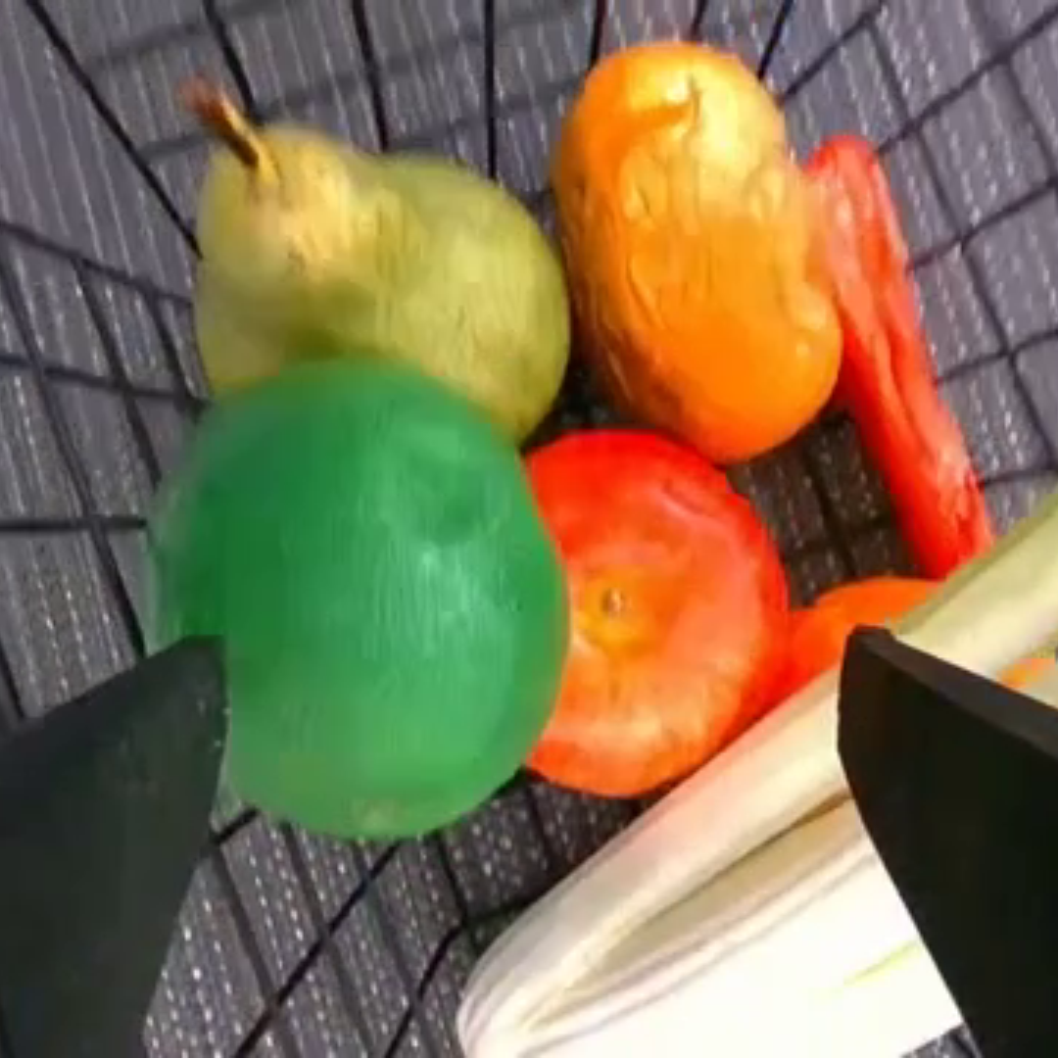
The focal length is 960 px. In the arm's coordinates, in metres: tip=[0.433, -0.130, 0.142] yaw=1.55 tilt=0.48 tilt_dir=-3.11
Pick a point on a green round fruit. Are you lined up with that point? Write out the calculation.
Green round fruit: at (365, 592)
Spot straight below the gripper: (541, 674)
Error right in the picture ≈ -0.023 m
Error up in the picture ≈ 0.012 m
Picture right, in the arm's axes = (cos(yaw), sin(yaw)) = (cos(1.55), sin(1.55)) = (0.021, 1.000)
Picture up, in the arm's axes = (-sin(yaw), cos(yaw)) = (-1.000, 0.021)
Move = error right × picture right + error up × picture up = -0.023 × (0.021, 1.000) + 0.012 × (-1.000, 0.021) = (-0.012, -0.023) m
New position = tip + move = (0.433, -0.130) + (-0.012, -0.023) = (0.421, -0.153) m
Length of the move = √((-0.012)² + (-0.023)²) = 0.026 m
Lined up (within 0.02 m)? 0.026 ≥ 0.02, so no
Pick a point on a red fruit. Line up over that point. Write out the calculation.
Red fruit: at (659, 601)
Spot straight below the gripper: (541, 674)
Error right in the picture ≈ 0.025 m
Error up in the picture ≈ 0.013 m
Picture right, in the arm's axes = (cos(yaw), sin(yaw)) = (cos(1.55), sin(1.55)) = (0.021, 1.000)
Picture up, in the arm's axes = (-sin(yaw), cos(yaw)) = (-1.000, 0.021)
Move = error right × picture right + error up × picture up = 0.025 × (0.021, 1.000) + 0.013 × (-1.000, 0.021) = (-0.012, 0.025) m
New position = tip + move = (0.433, -0.130) + (-0.012, 0.025) = (0.421, -0.105) m
Length of the move = √((-0.012)² + 0.025²) = 0.028 m
Lined up before the move (within 0.02 m)? 0.028 ≥ 0.02, so no
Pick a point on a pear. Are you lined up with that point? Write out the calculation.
Pear: at (383, 248)
Spot straight below the gripper: (541, 674)
Error right in the picture ≈ -0.026 m
Error up in the picture ≈ 0.072 m
Picture right, in the arm's axes = (cos(yaw), sin(yaw)) = (cos(1.55), sin(1.55)) = (0.021, 1.000)
Picture up, in the arm's axes = (-sin(yaw), cos(yaw)) = (-1.000, 0.021)
Move = error right × picture right + error up × picture up = -0.026 × (0.021, 1.000) + 0.072 × (-1.000, 0.021) = (-0.073, -0.024) m
New position = tip + move = (0.433, -0.130) + (-0.073, -0.024) = (0.360, -0.154) m
Length of the move = √((-0.073)² + (-0.024)²) = 0.077 m
Lined up (within 0.02 m)? 0.077 ≥ 0.02, so no
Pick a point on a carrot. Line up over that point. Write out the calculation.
Carrot: at (894, 354)
Spot straight below the gripper: (541, 674)
Error right in the picture ≈ 0.086 m
Error up in the picture ≈ 0.070 m
Picture right, in the arm's axes = (cos(yaw), sin(yaw)) = (cos(1.55), sin(1.55)) = (0.021, 1.000)
Picture up, in the arm's axes = (-sin(yaw), cos(yaw)) = (-1.000, 0.021)
Move = error right × picture right + error up × picture up = 0.086 × (0.021, 1.000) + 0.070 × (-1.000, 0.021) = (-0.068, 0.087) m
New position = tip + move = (0.433, -0.130) + (-0.068, 0.087) = (0.365, -0.043) m
Length of the move = √((-0.068)² + 0.087²) = 0.110 m
Lined up before the move (within 0.02 m)? 0.110 ≥ 0.02, so no
